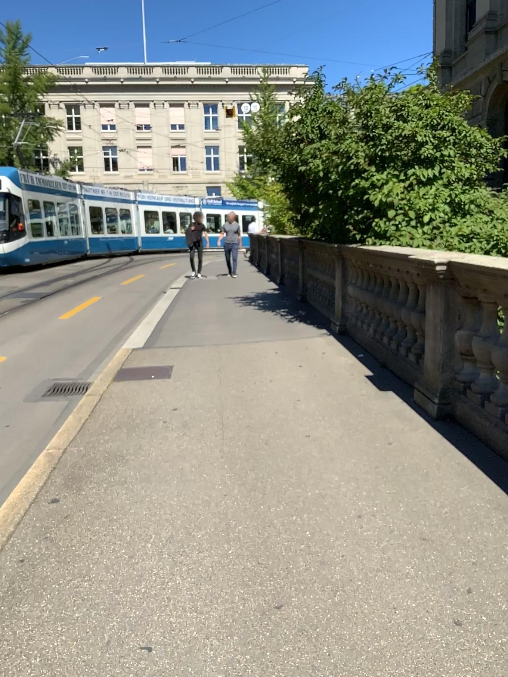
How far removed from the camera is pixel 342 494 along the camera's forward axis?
296 cm

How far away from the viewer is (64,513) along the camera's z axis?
9.44 feet

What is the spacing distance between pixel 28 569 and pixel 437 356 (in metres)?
2.83

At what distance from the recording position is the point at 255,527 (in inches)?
106

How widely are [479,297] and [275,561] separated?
203 cm

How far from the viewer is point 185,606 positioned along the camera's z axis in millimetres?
2160

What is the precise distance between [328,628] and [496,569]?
0.74 meters

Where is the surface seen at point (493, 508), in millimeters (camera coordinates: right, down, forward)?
(1101, 780, 2740)

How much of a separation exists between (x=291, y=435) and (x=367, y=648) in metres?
1.93

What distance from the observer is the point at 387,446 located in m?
3.52

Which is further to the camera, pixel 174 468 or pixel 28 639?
pixel 174 468

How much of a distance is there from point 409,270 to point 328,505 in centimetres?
227

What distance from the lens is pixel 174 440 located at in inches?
150

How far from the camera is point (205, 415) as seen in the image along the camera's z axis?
4249mm

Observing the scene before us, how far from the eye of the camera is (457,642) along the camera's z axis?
1908 mm

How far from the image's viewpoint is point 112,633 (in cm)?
203

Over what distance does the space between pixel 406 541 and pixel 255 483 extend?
3.01 feet

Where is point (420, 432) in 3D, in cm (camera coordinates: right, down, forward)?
(104, 59, 373)

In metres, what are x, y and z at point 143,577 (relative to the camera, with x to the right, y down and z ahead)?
(-0.43, 0.94, 2.34)
